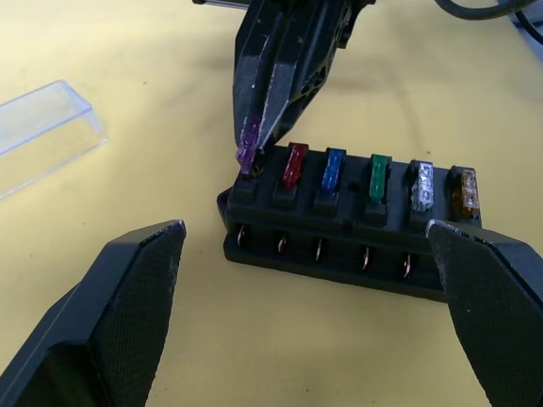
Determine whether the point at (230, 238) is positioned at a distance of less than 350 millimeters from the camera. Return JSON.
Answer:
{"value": true}
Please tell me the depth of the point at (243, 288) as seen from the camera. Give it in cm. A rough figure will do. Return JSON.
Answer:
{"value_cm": 15}
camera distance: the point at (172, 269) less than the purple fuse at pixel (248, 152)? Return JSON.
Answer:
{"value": true}
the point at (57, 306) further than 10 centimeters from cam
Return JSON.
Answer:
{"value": false}
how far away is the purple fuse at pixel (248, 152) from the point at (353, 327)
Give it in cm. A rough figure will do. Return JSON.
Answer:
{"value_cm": 7}
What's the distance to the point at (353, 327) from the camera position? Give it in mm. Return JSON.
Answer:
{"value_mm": 136}
